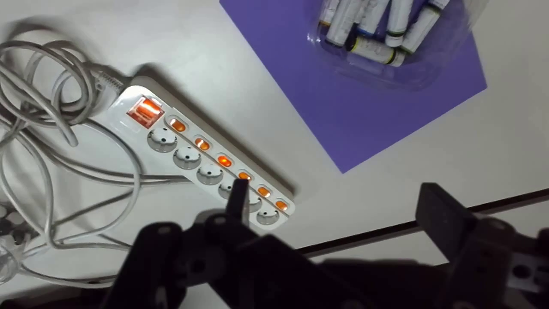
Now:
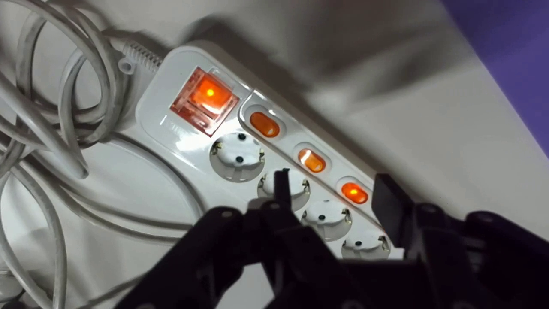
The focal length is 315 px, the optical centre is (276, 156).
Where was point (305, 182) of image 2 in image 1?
[199, 154]
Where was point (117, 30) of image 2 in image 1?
[93, 63]
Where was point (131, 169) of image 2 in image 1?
[94, 139]
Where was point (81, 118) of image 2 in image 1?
[64, 108]
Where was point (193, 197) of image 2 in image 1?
[134, 159]
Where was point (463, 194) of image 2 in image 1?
[286, 163]
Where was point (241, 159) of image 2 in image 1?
[164, 139]
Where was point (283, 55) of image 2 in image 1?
[190, 86]
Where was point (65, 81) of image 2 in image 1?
[57, 87]
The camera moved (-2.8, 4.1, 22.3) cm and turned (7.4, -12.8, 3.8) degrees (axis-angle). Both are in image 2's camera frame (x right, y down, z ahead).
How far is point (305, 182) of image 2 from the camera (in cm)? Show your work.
Match in image 1: (199, 154)
Lens distortion: small
Corrected for the turn = (199, 154) rotated by (-7.4, 12.8, -3.8) degrees = (272, 197)
Disparity in x = 272 − 305 = -33 px
Pixels from centre = 272 − 276 = -4 px
Depth = (focal length × move right − pixels from centre × move ahead) / disparity = (315 × (-2.8) − (-4) × 22.3) / (-33) = (-882 − (-89.2)) / (-33) = -792.8 / (-33) = 24.0 cm
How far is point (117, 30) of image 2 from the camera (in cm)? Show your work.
Match in image 1: (93, 63)
Lens distortion: small
Corrected for the turn = (93, 63) rotated by (-7.4, 12.8, -3.8) degrees = (177, 121)
Disparity in y = 121 − 30 = 91 px
Pixels from centre = 121 − 156 = -35 px
Depth = (focal length × move down − pixels from centre × move ahead) / disparity = (315 × 4.1 − (-35) × 22.3) / 91 = (1291.5 − (-780.5)) / 91 = 2072 / 91 = 22.8 cm
